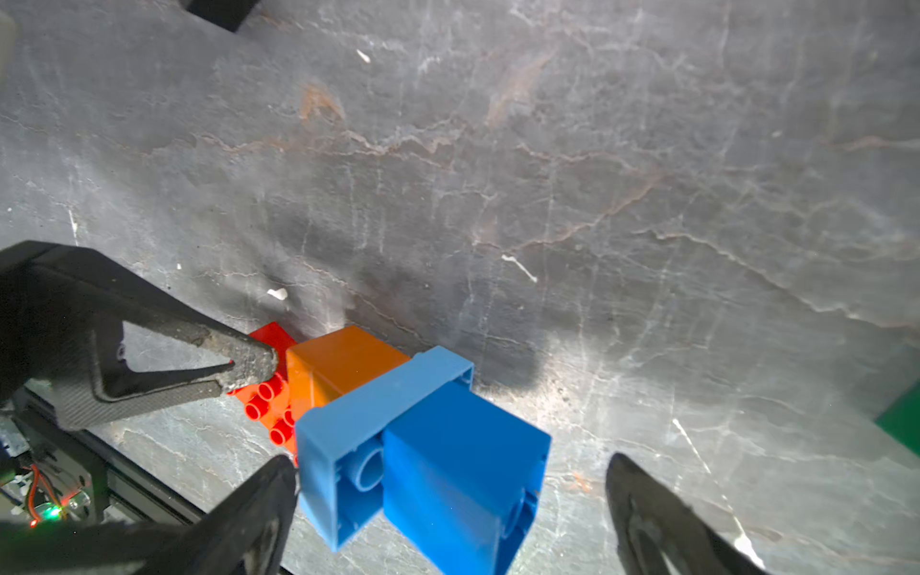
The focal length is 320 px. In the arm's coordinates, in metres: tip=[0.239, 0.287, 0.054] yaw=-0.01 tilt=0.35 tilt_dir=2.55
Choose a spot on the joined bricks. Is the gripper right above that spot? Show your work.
Joined bricks: at (377, 399)
Where the gripper would land: (452, 469)
Gap right in the image ≈ -0.027 m
Gap up in the image ≈ 0.014 m
Image right, in the arm's axes = (cos(yaw), sin(yaw)) = (cos(-0.01), sin(-0.01)) = (1.000, -0.010)
Image up, in the arm's axes = (-sin(yaw), cos(yaw)) = (0.010, 1.000)
Move = gap right × image right + gap up × image up = -0.027 × (1.000, -0.010) + 0.014 × (0.010, 1.000) = (-0.027, 0.014) m
New position = tip + move = (0.239, 0.287) + (-0.027, 0.014) = (0.212, 0.301) m
Distance to move = √((-0.027)² + 0.014²) = 0.030 m
Lined up (within 0.02 m)? 0.030 ≥ 0.02, so no
